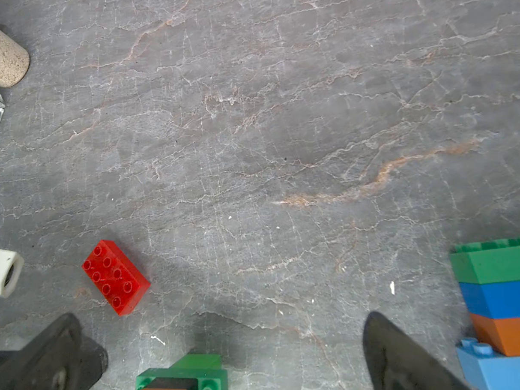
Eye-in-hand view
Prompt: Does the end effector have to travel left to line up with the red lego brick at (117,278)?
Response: Yes.

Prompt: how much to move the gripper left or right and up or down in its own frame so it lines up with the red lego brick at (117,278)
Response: 10.0 cm to the left; 12.4 cm down.

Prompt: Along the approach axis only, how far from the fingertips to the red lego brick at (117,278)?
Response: About 13.3 cm.

